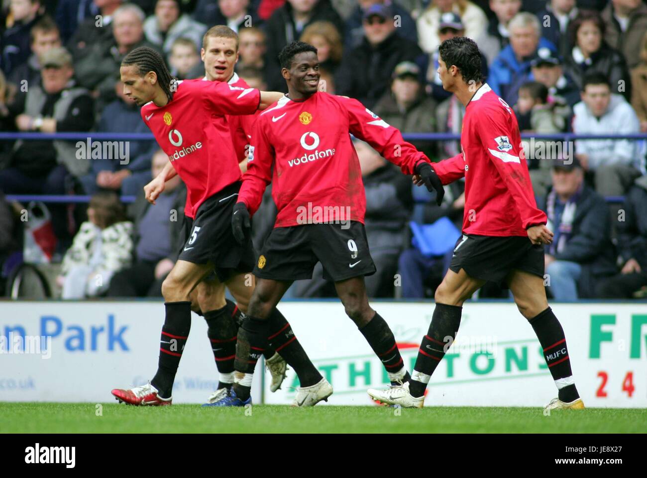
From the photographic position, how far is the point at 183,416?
5680 millimetres

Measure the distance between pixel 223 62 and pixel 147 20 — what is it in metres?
5.61

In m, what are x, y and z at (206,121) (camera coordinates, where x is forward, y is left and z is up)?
(6.59, 0.81, 0.81)

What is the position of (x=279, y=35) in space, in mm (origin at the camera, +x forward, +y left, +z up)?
(11648, 532, 2488)

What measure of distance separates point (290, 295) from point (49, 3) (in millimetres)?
5704

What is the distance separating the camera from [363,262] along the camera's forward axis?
20.4 feet

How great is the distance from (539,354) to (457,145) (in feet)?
9.15

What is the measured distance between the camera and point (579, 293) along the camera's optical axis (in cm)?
963

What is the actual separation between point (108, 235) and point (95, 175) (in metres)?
1.07

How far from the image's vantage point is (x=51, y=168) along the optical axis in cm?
1120

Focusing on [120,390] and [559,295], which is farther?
[559,295]

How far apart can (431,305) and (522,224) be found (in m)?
3.11

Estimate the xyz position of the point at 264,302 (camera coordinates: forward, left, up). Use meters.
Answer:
(6.39, 0.40, -0.43)

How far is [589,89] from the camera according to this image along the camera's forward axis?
10578mm

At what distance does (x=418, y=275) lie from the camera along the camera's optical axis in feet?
32.0

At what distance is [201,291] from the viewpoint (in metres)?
7.00

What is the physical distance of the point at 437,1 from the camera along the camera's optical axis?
1159 centimetres

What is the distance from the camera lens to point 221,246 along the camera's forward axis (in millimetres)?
6527

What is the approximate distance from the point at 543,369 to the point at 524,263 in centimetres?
285
